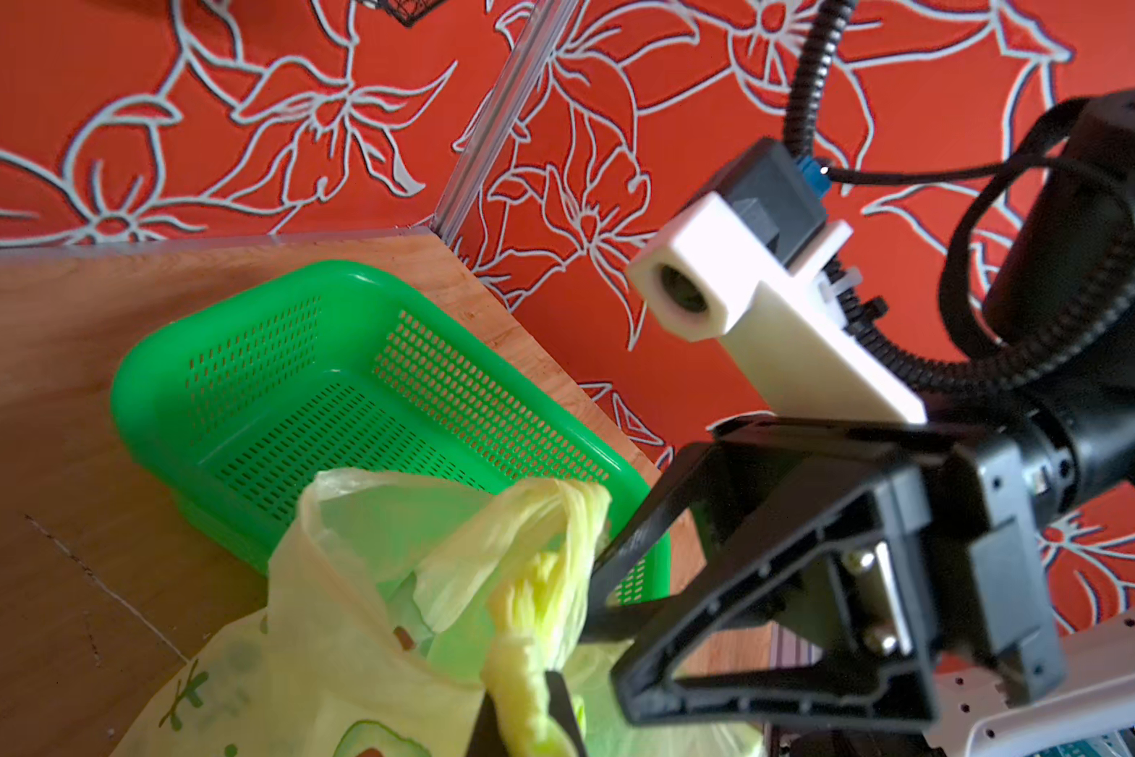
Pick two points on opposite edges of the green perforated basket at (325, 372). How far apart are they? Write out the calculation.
True span ≈ 30.2 cm
Edge pixels: (121, 437), (537, 388)
Apparent span = √((537 - 121)² + (437 - 388)²) = 419 px
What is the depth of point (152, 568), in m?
0.29
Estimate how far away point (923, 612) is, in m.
0.13
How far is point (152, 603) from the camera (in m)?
0.28
